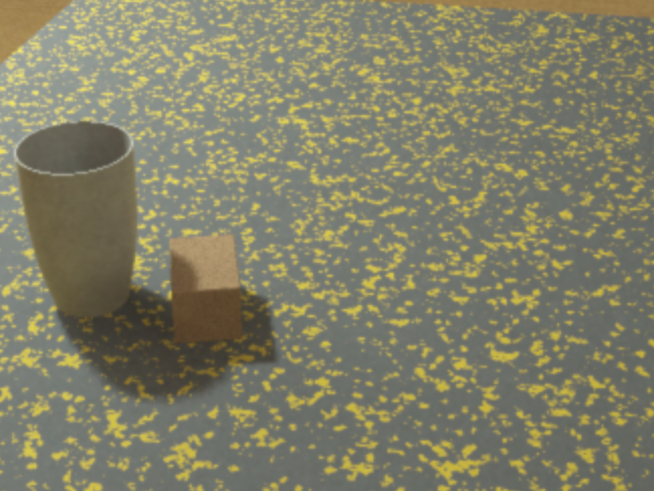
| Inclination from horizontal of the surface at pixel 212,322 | 90° |
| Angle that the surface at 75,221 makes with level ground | 88° |
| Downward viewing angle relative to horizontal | 32° |
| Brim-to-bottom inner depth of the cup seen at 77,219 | 12.3 cm |
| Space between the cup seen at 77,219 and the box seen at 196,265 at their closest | 2.5 cm |
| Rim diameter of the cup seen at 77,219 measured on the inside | 8.2 cm |
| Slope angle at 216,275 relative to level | 0° |
